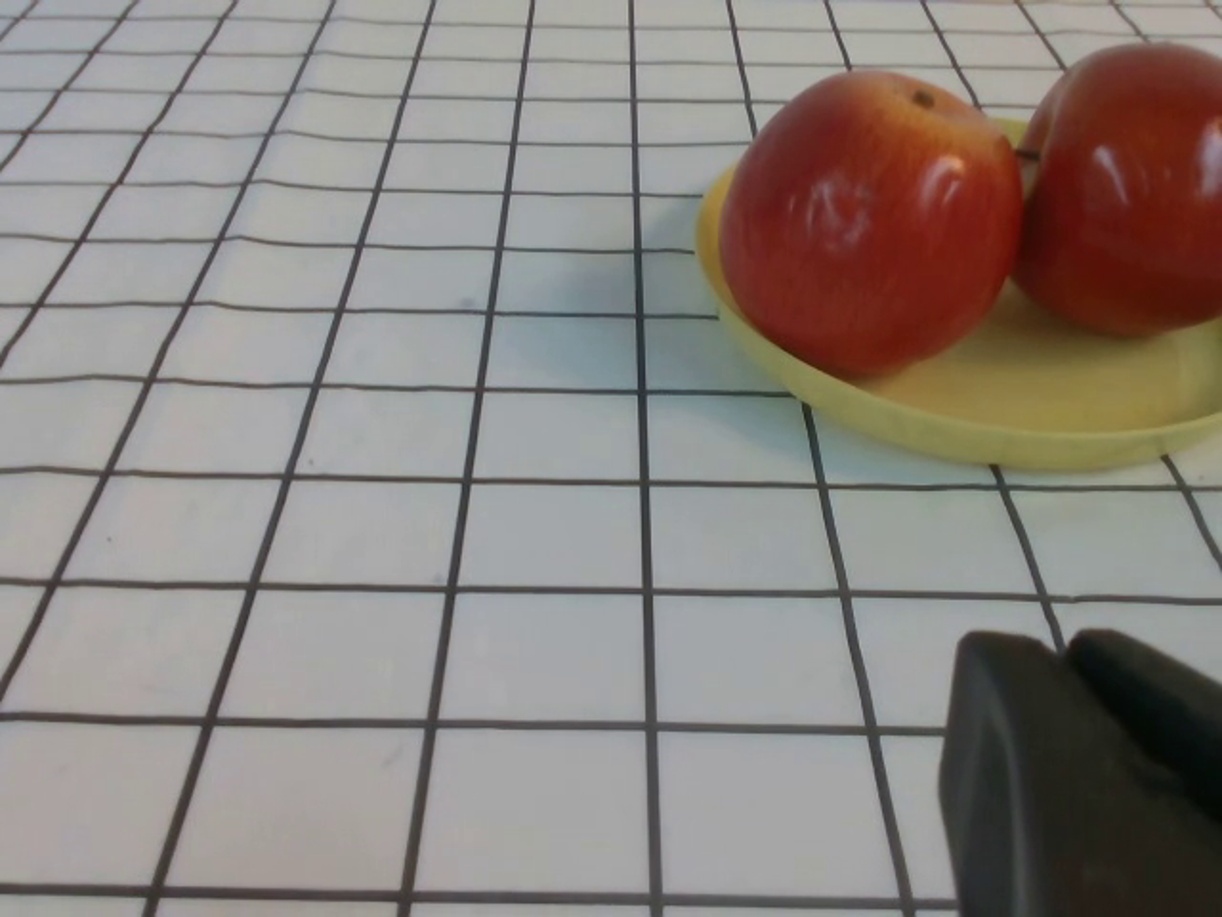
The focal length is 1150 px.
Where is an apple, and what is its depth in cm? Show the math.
Location: (871, 211)
Opposite edges: (796, 354), (946, 92)
Size in the image = √((946 − 796)² + (354 − 92)²) = 302 px
Real size ≈ 7.9 cm
Depth = focal length × real size / size in the image = 1150 × 7.9 / 302 = 30.1 cm
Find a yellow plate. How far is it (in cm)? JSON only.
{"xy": [1033, 392], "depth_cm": 34.0}
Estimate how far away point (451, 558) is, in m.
0.293
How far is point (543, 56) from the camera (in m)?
0.525
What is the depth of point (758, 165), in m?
0.317
